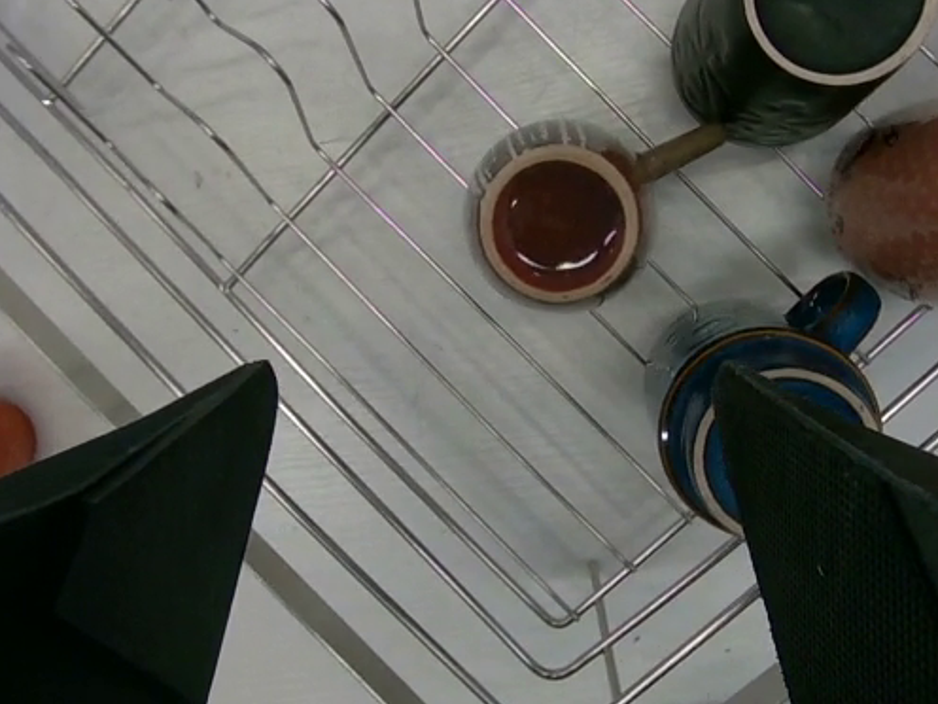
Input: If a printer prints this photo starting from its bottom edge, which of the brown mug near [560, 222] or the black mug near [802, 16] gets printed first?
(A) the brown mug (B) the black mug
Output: A
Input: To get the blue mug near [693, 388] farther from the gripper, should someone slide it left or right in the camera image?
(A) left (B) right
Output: B
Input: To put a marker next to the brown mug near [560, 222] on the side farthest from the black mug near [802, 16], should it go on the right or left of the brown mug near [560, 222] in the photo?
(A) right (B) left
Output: B
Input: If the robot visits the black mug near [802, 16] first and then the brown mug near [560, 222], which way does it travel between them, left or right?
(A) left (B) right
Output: A
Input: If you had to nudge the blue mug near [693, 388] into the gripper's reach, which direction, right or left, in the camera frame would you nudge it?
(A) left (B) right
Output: A
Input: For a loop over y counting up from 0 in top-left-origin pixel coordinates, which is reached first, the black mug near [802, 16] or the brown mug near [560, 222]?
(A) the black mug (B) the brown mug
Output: A
